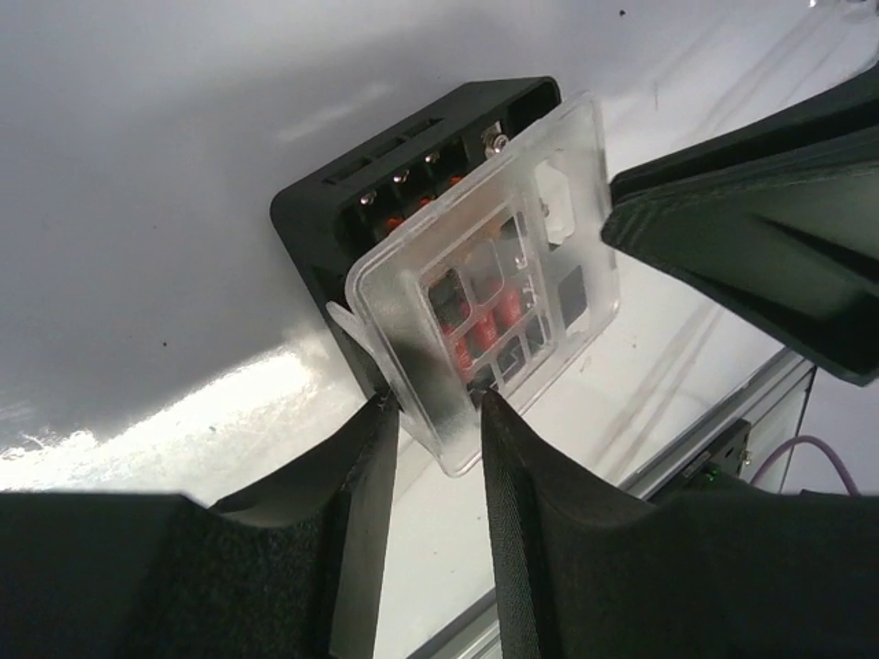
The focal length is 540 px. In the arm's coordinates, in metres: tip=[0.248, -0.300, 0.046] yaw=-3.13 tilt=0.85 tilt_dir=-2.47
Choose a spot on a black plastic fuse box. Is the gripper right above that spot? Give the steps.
Black plastic fuse box: at (323, 221)
Spot straight below the gripper: (416, 396)
Gap right in the image ≈ -0.021 m
Gap up in the image ≈ 0.050 m
Image right, in the arm's axes = (cos(yaw), sin(yaw)) = (cos(-3.13), sin(-3.13)) = (-1.000, -0.012)
Image up, in the arm's axes = (-sin(yaw), cos(yaw)) = (0.012, -1.000)
Move = gap right * image right + gap up * image up = -0.021 * (-1.000, -0.012) + 0.050 * (0.012, -1.000) = (0.022, -0.050) m
Target = tip + move = (0.248, -0.300) + (0.022, -0.050) = (0.270, -0.350) m
Distance to move = sqrt(0.022^2 + (-0.050)^2) = 0.055 m
Lined up (within 0.02 m)? 0.055 >= 0.02, so no
